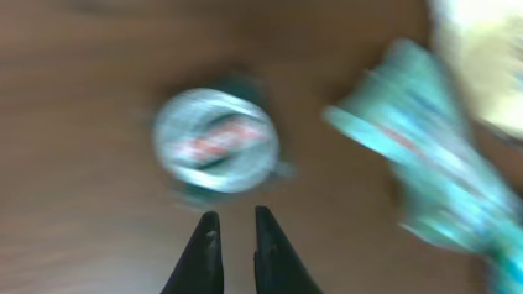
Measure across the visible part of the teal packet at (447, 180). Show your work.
Physical size ≈ 13.7 cm
Edge pixels: (369, 72), (491, 241)
Size in pixels = √((491 − 369)² + (241 − 72)²) = 208 px
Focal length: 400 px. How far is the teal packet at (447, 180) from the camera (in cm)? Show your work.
Depth = focal length × physical size ÷ size in pixels = 400 × 13.7 ÷ 208 = 26.3 cm
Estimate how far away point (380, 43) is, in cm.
27.8
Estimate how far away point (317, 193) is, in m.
0.264
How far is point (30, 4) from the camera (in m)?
0.268
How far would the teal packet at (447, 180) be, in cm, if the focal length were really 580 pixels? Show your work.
Depth = focal length × physical size ÷ size in pixels = 580 × 13.7 ÷ 208 = 38.2 cm
